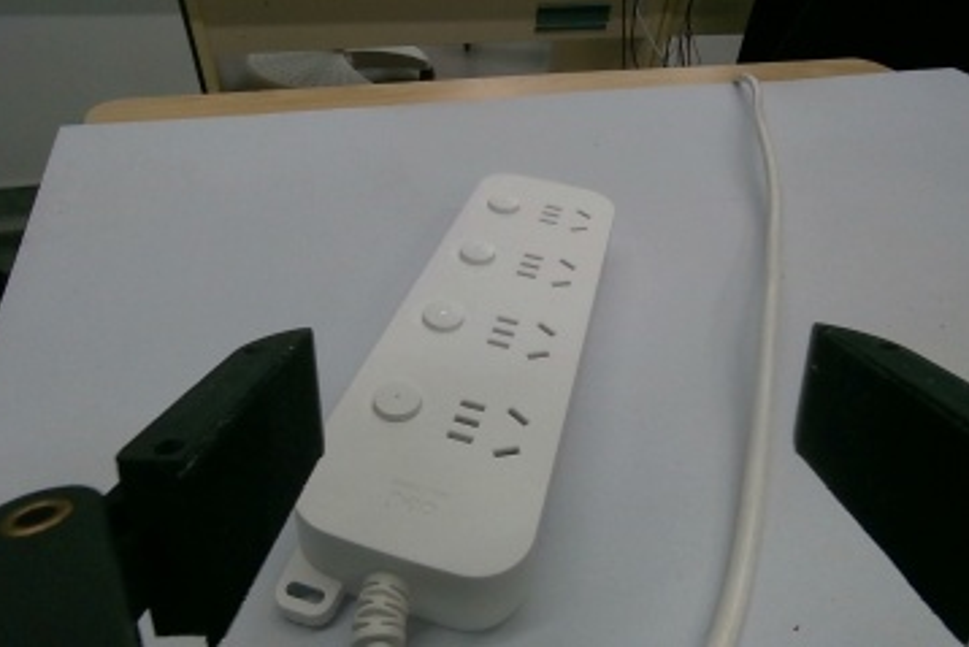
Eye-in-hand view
the round button located at x=396, y=402 camera depth (inches): 6.9
width across the white power strip located at x=426, y=491 (inches): 2.6
range the white power strip located at x=426, y=491 to the round button located at x=396, y=402 (inches): 1.2
